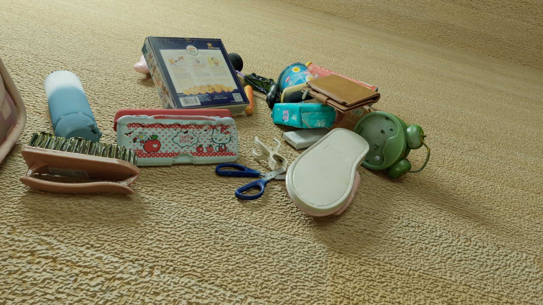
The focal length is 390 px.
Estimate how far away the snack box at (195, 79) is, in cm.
83.0
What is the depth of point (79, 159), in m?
0.503
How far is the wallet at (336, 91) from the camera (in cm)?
80.8
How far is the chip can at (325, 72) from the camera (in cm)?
111.0
